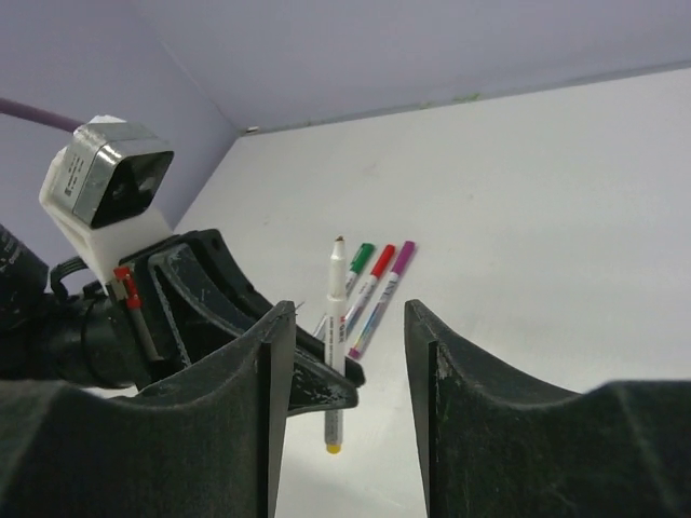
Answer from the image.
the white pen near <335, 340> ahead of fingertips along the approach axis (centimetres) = 2.4
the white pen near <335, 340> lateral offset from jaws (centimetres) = left 0.8
